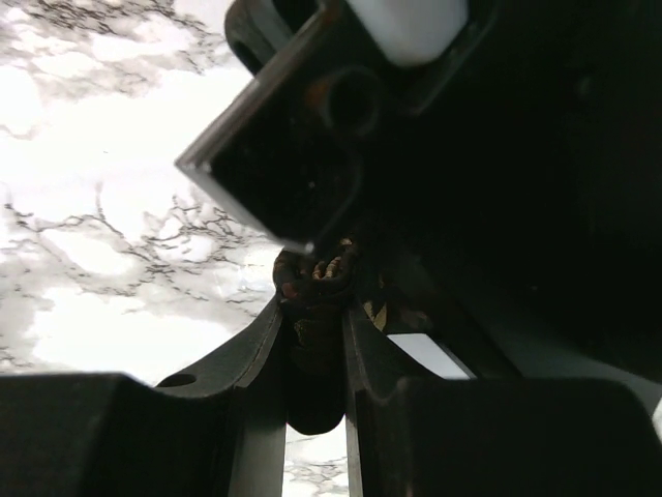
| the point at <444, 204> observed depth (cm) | 3.5 |
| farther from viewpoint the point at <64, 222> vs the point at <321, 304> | point at <64, 222> |
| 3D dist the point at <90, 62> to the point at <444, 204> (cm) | 19.8 |
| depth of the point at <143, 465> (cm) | 4.4 |
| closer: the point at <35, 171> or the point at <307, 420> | point at <307, 420> |
